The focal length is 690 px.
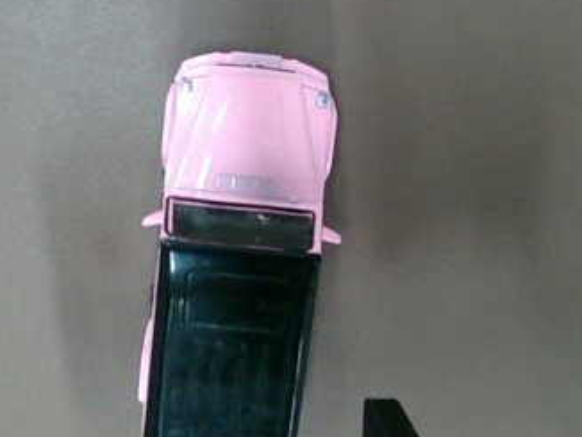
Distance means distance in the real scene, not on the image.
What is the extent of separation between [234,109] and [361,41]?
0.053 m

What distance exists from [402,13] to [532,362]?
0.414 feet

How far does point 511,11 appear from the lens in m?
0.223

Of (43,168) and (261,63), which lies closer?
(261,63)

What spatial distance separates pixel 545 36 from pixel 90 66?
5.74 inches

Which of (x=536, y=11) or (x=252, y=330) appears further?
(x=536, y=11)

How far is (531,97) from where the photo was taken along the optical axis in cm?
23.0

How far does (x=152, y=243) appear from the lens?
0.231m

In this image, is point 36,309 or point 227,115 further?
point 36,309

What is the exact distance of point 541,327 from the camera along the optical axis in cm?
24.9

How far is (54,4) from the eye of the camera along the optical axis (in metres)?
0.209

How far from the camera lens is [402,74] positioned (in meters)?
0.225

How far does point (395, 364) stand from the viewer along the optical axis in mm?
248

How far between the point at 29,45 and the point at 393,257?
0.456 ft

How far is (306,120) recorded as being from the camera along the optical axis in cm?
20.0

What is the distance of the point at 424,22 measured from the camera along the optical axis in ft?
0.728

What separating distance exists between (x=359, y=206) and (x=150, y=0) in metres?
0.096

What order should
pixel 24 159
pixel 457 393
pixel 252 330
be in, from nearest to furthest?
pixel 252 330 < pixel 24 159 < pixel 457 393

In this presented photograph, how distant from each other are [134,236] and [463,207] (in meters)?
0.109

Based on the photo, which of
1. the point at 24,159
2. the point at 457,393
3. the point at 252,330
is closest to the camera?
the point at 252,330

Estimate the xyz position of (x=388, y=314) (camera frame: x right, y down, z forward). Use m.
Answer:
(0.032, 0.032, 0.243)

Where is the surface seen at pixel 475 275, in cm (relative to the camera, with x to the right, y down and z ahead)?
(6.1, 1.8, 24.3)

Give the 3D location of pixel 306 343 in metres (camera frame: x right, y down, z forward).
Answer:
(0.004, 0.034, 0.197)
